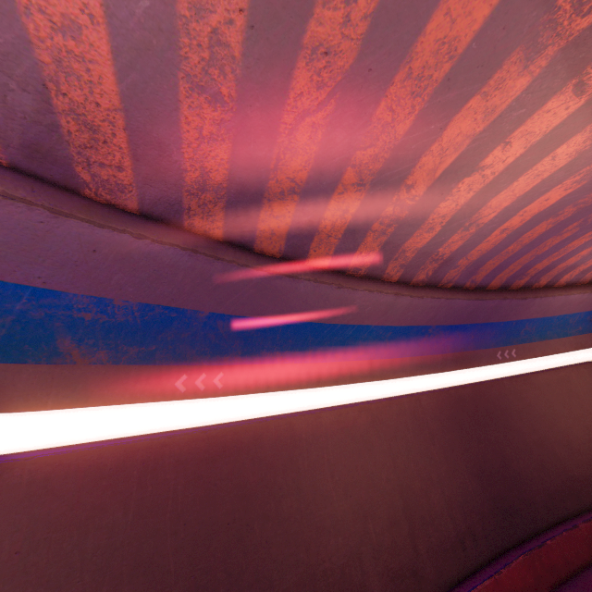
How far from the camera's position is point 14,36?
3.46m

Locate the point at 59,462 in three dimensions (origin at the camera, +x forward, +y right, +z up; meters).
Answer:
(5.82, -4.64, -3.28)

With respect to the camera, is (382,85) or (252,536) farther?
(252,536)

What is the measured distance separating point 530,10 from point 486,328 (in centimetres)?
1409

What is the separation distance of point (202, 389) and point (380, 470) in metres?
7.41

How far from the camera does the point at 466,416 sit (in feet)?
46.2

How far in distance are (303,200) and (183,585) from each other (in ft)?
29.0

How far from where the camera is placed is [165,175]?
5398 millimetres

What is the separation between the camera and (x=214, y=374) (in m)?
8.28

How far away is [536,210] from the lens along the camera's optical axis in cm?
933

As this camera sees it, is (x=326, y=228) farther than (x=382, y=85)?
Yes

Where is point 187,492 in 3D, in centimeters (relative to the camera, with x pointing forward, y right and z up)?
(713, -262, -474)

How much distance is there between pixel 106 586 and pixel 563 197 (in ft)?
48.4

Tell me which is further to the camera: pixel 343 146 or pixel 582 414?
pixel 582 414

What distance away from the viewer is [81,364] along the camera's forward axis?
6.23 metres

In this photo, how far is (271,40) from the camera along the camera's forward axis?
4051mm

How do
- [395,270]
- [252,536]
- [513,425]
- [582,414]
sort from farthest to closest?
[582,414] → [513,425] → [395,270] → [252,536]

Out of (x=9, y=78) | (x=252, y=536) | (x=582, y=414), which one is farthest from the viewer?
(x=582, y=414)

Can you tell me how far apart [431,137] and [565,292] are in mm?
15204

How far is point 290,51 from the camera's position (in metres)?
4.21

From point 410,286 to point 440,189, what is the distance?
4.70 metres

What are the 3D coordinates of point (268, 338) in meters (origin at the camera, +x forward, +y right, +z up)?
(9.28, -0.86, -1.32)

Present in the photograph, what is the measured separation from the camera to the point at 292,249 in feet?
26.4
